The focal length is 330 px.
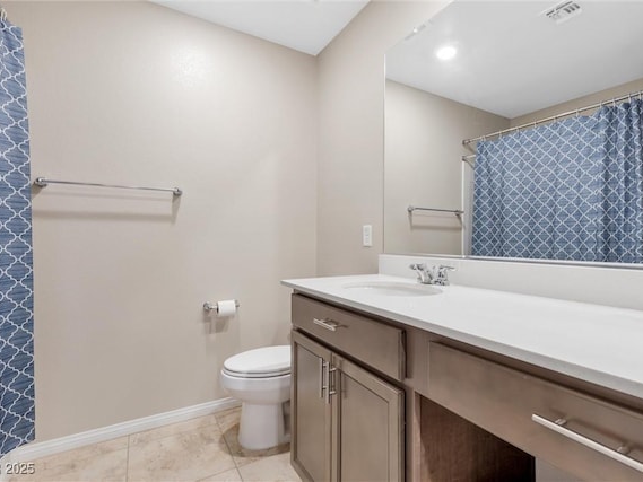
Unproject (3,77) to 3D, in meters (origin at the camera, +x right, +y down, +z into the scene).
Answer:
(-1.32, -0.68, 1.40)

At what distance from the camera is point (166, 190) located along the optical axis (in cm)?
187

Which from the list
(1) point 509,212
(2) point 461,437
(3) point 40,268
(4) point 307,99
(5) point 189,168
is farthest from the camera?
(4) point 307,99

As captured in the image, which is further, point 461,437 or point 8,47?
point 8,47

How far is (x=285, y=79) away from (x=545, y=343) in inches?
88.3

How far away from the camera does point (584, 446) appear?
1.61ft

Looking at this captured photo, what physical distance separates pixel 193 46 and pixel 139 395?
2044mm

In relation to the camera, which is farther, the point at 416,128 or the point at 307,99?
the point at 307,99

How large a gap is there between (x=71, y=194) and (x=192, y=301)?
0.83 meters

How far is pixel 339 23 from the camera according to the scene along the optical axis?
2015mm

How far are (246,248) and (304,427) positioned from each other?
3.76 feet

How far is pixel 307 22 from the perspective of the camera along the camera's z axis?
2.00 metres

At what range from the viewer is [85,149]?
1.72 m

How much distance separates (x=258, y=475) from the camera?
1.47 metres

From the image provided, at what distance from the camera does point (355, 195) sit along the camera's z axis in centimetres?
198

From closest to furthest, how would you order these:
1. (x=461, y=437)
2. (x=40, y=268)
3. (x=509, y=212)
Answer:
(x=461, y=437), (x=509, y=212), (x=40, y=268)

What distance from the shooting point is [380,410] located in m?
0.91

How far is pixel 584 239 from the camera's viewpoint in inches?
38.7

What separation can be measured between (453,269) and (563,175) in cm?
51

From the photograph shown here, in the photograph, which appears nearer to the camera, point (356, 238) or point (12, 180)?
point (12, 180)

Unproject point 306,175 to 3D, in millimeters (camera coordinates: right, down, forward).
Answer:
(-102, -472, 2355)

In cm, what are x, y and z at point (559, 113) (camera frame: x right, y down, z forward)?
(80, -43, 106)

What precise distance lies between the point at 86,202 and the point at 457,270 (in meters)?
1.85
